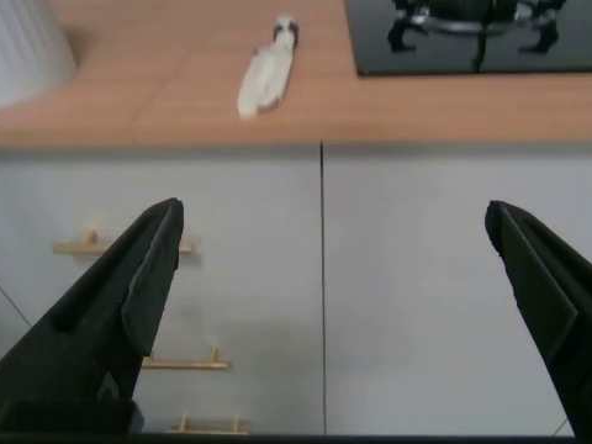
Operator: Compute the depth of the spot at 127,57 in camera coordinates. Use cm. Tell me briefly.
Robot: Around 46.7 centimetres.
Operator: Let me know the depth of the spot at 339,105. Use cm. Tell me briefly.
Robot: 36.1 centimetres.
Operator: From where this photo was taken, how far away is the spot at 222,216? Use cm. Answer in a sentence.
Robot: Its depth is about 44.9 centimetres.
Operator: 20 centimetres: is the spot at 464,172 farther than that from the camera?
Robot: Yes.
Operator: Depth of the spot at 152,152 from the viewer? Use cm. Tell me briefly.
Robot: Close to 39.3 centimetres.
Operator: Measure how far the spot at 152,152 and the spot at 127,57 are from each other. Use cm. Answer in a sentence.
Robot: That's roughly 15.4 centimetres.
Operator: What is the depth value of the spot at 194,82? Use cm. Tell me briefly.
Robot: Roughly 40.2 centimetres.
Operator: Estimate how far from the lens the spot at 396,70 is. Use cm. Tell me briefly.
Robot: About 40.1 centimetres.
